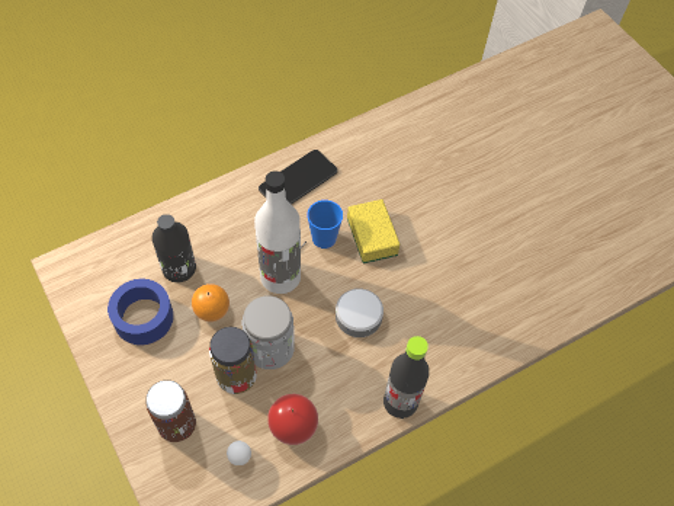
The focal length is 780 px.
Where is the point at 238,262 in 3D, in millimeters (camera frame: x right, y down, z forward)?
(-187, 18, 1459)

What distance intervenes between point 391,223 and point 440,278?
13.8cm

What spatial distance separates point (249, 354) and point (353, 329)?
21.5 centimetres

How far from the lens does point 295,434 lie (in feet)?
4.018

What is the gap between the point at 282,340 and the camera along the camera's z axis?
1261 mm

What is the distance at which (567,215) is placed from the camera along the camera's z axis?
1.539m

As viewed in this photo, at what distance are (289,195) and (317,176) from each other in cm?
7.1

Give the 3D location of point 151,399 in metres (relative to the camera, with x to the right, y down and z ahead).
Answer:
(-0.288, 0.227, 1.181)

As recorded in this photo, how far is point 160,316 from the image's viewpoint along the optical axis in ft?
4.400

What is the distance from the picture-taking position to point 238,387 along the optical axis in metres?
1.293

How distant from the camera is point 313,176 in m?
1.558

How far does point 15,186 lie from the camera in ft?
8.721

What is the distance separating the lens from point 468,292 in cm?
144.2

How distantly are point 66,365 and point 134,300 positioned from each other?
1.057 metres

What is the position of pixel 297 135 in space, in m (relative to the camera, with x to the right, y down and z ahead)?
(-0.147, -0.421, 2.813)

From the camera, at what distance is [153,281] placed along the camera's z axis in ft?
4.517

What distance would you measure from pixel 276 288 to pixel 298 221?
0.180 metres

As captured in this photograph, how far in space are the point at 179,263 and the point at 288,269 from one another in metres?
0.198
